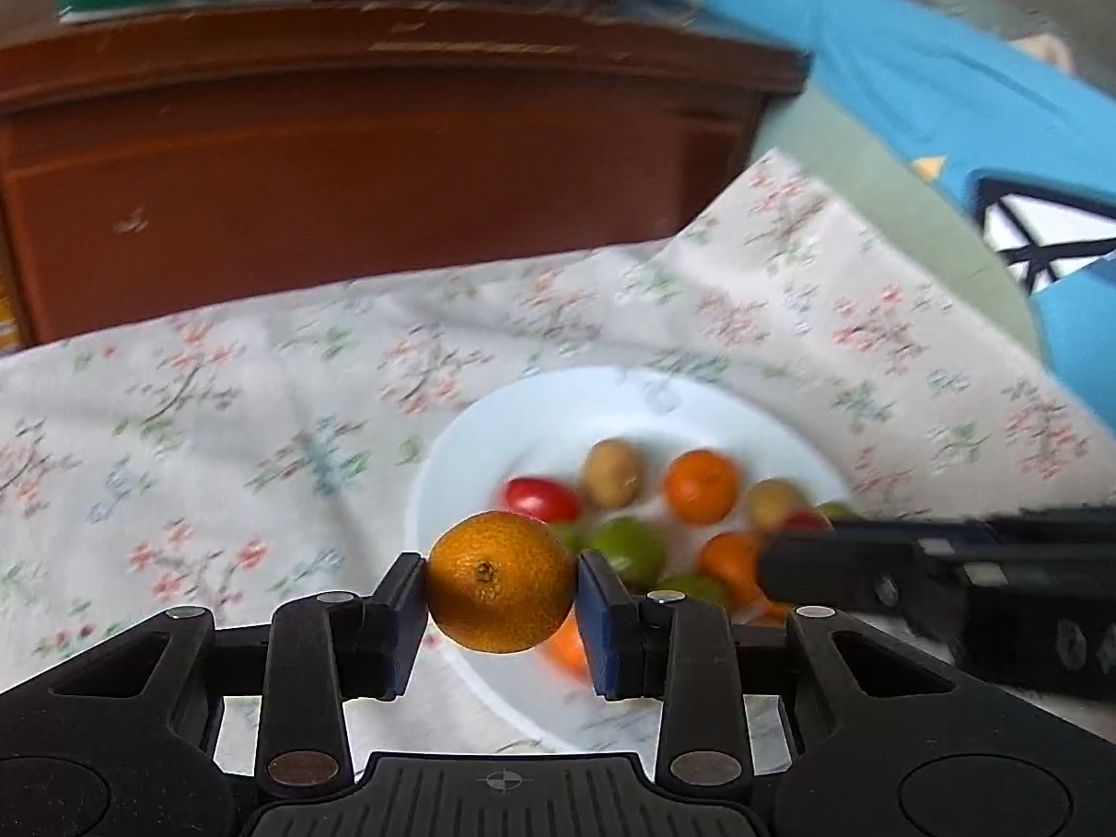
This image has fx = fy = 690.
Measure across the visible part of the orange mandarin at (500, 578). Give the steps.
Physical size ≈ 3.1 cm
Endpoints: (490, 653), (510, 512)
Size in the image = √((510 - 490)² + (653 - 512)²) = 142 px
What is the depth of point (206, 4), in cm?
22.2
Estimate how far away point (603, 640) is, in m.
0.107
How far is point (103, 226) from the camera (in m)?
0.271
